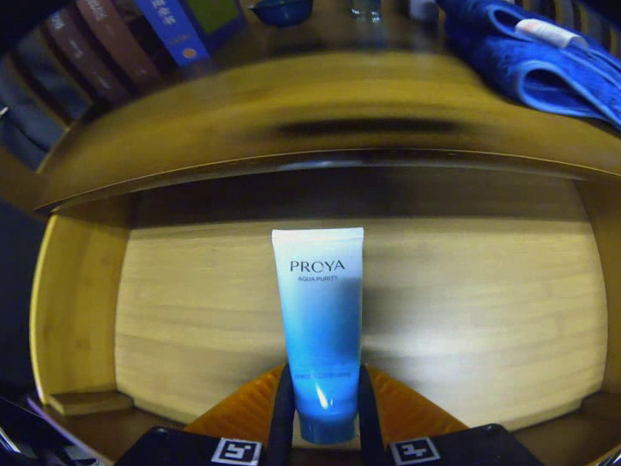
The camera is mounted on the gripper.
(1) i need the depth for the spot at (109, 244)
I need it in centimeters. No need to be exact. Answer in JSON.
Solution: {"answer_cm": 30}
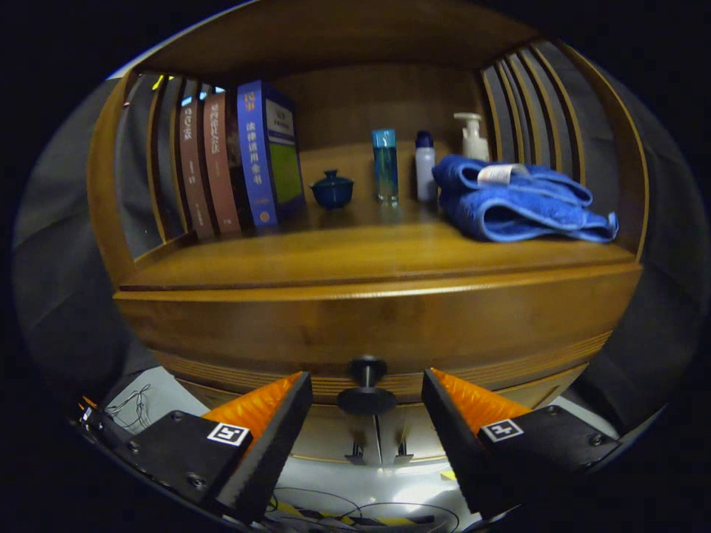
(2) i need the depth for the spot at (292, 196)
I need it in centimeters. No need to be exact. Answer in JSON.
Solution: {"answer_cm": 43}
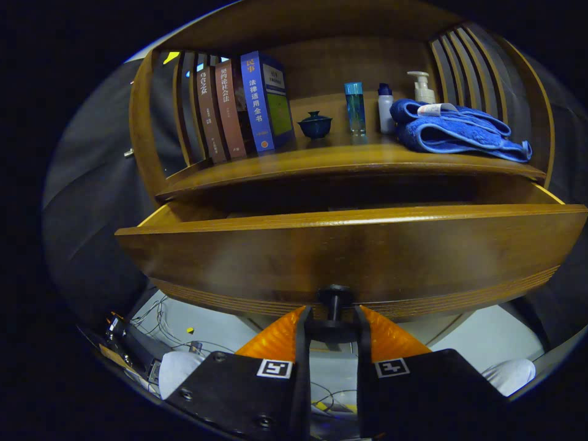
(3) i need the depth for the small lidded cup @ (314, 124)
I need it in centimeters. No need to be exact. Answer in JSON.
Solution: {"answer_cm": 40}
